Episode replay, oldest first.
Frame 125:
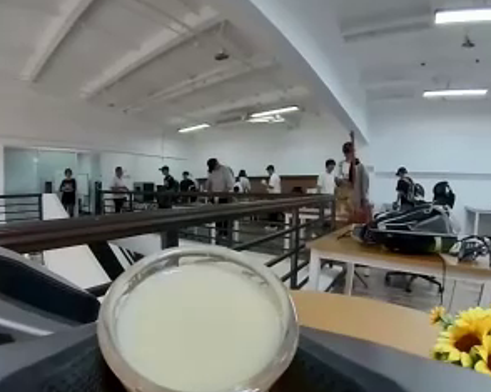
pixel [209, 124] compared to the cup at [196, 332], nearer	The cup at [196, 332]
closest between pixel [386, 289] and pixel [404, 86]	Pixel [386, 289]
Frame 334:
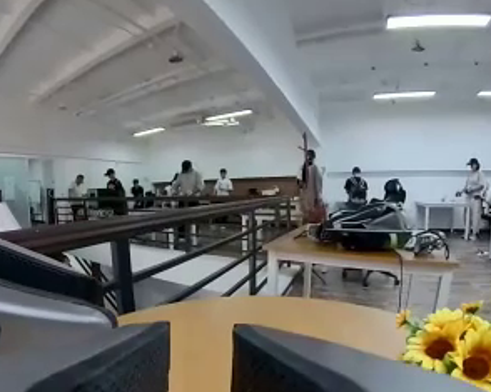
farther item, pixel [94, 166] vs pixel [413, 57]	Pixel [94, 166]
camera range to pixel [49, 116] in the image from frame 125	15.9 feet
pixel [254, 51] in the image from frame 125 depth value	13.5 feet
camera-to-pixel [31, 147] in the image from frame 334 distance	15.4 feet
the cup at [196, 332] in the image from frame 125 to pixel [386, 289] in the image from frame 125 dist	10.5 feet
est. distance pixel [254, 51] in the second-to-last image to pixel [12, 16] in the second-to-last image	13.1 feet
